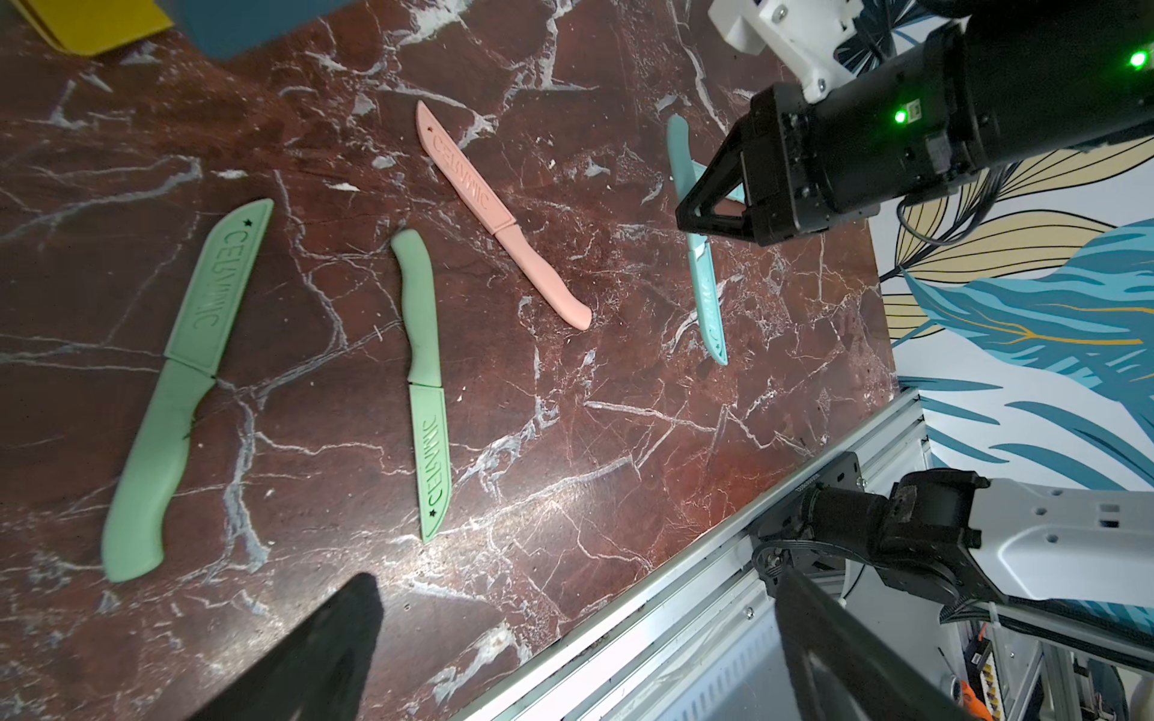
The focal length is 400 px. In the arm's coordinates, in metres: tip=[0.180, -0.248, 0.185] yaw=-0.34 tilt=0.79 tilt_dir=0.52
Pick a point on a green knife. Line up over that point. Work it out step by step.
Green knife: at (158, 456)
Going straight down, the gripper lands at: (418, 477)
Gap right in the image ≈ -0.110 m
Gap up in the image ≈ 0.018 m
Image right, in the arm's axes = (cos(yaw), sin(yaw)) = (cos(-0.34), sin(-0.34)) = (0.943, -0.333)
Image up, in the arm's axes = (-sin(yaw), cos(yaw)) = (0.333, 0.943)
Move = gap right · image right + gap up · image up = -0.110 · (0.943, -0.333) + 0.018 · (0.333, 0.943) = (-0.098, 0.054) m
Target = tip + move = (0.180, -0.248) + (-0.098, 0.054) = (0.082, -0.194) m
Distance to move = √((-0.098)² + 0.054²) = 0.112 m
Lined up to begin with (within 0.02 m)? 0.112 ≥ 0.02, so no
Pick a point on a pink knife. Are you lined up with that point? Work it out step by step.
Pink knife: at (470, 186)
Going straight down, the gripper lands at: (418, 477)
Gap right in the image ≈ 0.026 m
Gap up in the image ≈ 0.172 m
Image right, in the arm's axes = (cos(yaw), sin(yaw)) = (cos(-0.34), sin(-0.34)) = (0.943, -0.333)
Image up, in the arm's axes = (-sin(yaw), cos(yaw)) = (0.333, 0.943)
Move = gap right · image right + gap up · image up = 0.026 · (0.943, -0.333) + 0.172 · (0.333, 0.943) = (0.082, 0.154) m
Target = tip + move = (0.180, -0.248) + (0.082, 0.154) = (0.262, -0.094) m
Distance to move = √(0.082² + 0.154²) = 0.174 m
Lined up (within 0.02 m)? 0.174 ≥ 0.02, so no
